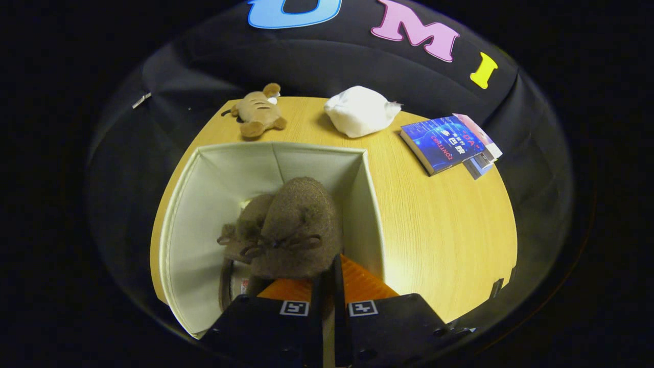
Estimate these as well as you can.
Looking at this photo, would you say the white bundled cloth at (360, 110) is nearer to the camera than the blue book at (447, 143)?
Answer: yes
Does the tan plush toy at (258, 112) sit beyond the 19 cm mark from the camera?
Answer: yes
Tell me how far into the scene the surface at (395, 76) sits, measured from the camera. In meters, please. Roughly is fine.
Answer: From the lens, the surface at (395, 76) is about 0.44 m away.
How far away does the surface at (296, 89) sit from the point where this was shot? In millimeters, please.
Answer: The camera is separated from the surface at (296, 89) by 503 mm.
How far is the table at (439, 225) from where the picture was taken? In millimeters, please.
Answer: The z-distance from the camera to the table at (439, 225) is 312 mm.
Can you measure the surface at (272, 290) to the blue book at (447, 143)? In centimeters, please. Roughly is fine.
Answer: Between the surface at (272, 290) and the blue book at (447, 143), the distance is 51 cm.
